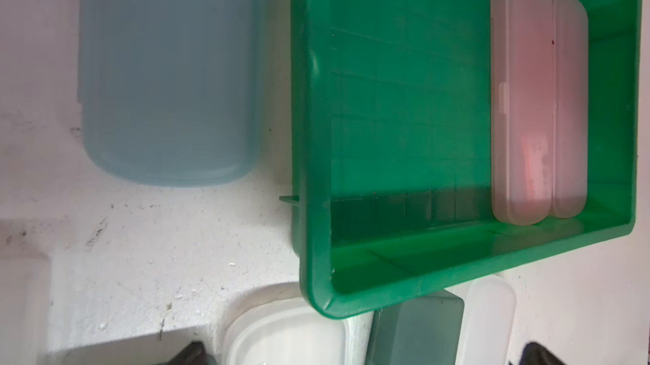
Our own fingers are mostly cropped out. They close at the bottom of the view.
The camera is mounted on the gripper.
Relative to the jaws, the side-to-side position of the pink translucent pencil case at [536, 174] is 16.7 cm right.
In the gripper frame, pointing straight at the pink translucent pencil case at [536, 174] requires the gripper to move down.
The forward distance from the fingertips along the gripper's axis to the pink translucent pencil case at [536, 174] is 21.2 cm.
